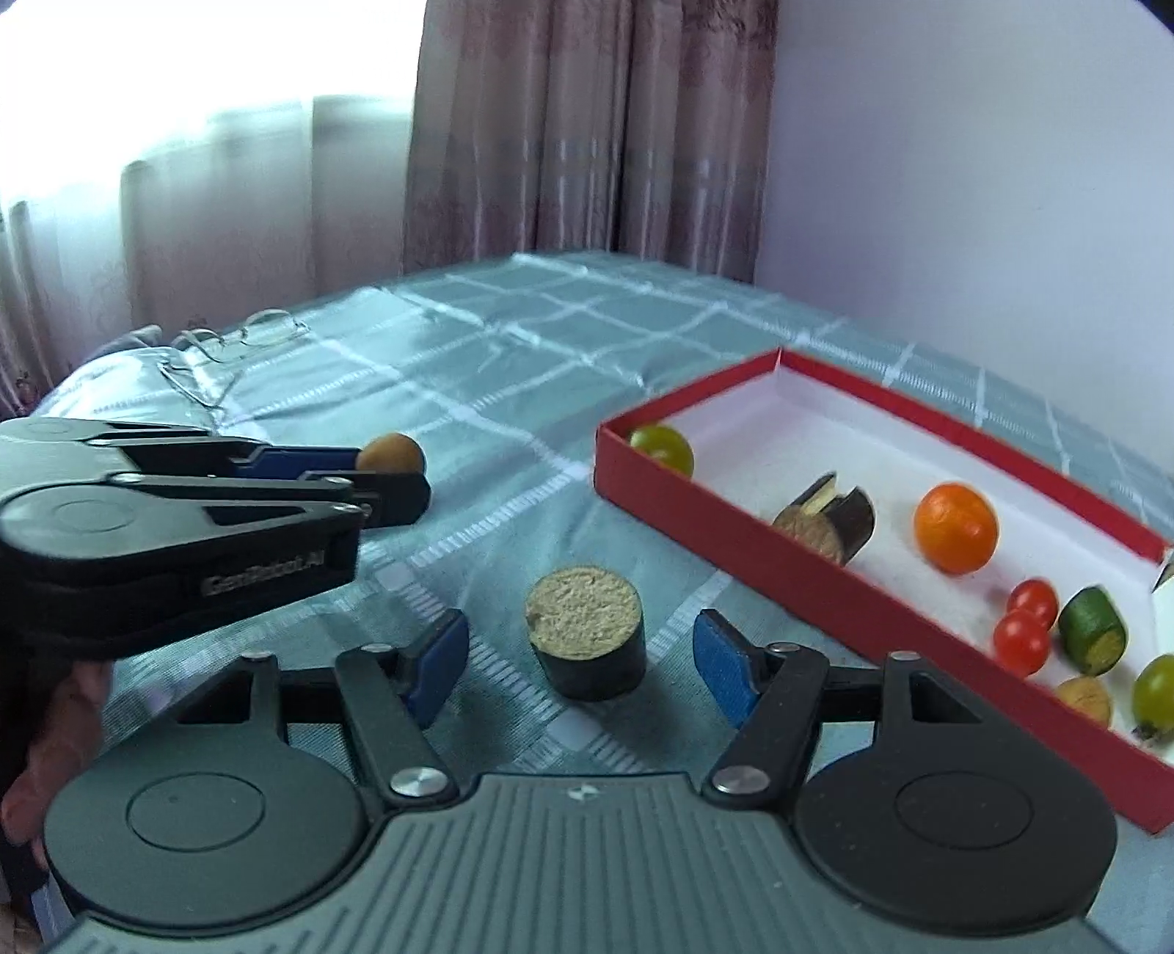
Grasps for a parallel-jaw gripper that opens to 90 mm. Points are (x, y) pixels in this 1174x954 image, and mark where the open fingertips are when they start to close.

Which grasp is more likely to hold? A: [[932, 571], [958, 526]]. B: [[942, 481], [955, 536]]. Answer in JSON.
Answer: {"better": "A", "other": "finger_hits_object"}

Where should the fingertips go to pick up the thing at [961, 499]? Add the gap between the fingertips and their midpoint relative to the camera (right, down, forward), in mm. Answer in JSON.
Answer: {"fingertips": [[894, 510], [999, 586]], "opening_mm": 67, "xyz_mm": [172, 27, 216]}

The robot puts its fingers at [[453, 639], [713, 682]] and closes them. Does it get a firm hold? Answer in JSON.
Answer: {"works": true}

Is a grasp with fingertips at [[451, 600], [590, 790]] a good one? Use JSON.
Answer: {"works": false, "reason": "slips"}

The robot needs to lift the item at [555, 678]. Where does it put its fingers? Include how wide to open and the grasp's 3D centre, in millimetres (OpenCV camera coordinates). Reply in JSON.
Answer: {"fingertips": [[493, 644], [674, 660]], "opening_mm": 57, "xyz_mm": [1, 52, 167]}

